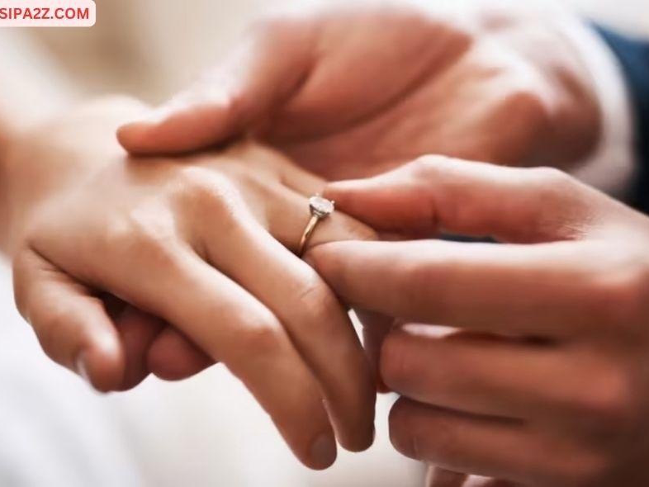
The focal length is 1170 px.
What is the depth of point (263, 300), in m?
0.332
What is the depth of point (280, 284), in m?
0.331
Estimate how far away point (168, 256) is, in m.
0.335
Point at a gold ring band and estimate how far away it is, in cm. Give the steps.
Position in the image: (316, 216)
Opposite edges: (298, 254), (324, 198)
Apparent size = sqrt((324 - 298)^2 + (254 - 198)^2) = 62 px
Physical size: about 1.9 cm
Depth = focal length * physical size / apparent size = 1170 * 1.9 / 62 = 35.9 cm
